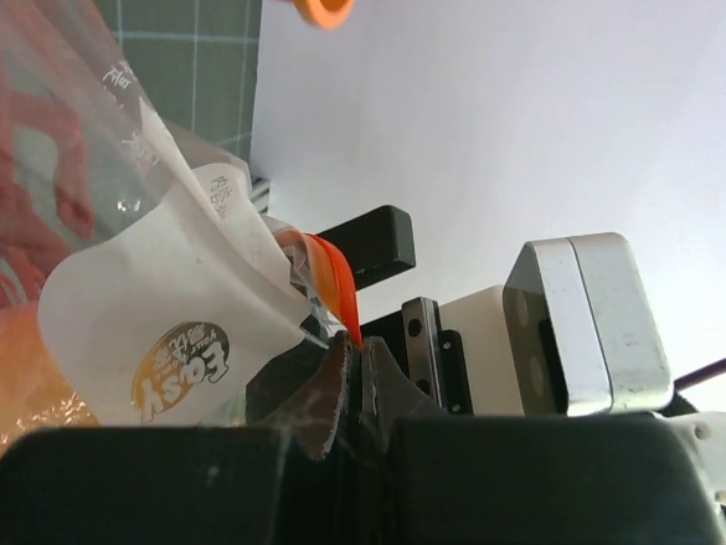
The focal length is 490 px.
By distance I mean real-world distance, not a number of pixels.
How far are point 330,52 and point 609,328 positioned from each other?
590mm

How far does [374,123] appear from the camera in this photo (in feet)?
2.093

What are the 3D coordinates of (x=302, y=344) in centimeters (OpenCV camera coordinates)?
(-2.1, 2.4, 16.6)

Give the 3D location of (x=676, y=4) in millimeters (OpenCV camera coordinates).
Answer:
(325, -278, 501)

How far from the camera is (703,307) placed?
0.629 meters

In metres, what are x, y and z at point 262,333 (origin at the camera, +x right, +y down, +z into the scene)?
(-0.034, 0.021, 0.165)

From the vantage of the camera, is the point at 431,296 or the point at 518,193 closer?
the point at 518,193

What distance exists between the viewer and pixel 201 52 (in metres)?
0.476

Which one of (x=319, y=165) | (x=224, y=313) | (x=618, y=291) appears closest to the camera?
(x=618, y=291)

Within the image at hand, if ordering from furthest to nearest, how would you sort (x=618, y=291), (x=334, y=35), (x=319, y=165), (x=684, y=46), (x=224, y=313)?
(x=319, y=165) > (x=334, y=35) > (x=684, y=46) > (x=224, y=313) > (x=618, y=291)

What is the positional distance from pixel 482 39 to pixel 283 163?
1.001 ft

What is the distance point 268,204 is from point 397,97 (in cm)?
24.7

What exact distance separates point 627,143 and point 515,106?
0.450ft

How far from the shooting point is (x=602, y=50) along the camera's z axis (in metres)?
0.535

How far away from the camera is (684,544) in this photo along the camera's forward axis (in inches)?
1.18

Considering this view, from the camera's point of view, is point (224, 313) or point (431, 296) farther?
point (431, 296)

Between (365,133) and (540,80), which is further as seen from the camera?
(365,133)

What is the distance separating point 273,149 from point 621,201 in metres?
0.461

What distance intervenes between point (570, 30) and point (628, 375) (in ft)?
1.812

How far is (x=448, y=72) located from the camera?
1.931 feet

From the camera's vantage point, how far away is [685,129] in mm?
544

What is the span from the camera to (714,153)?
0.546 metres

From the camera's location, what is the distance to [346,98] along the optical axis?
0.633 meters
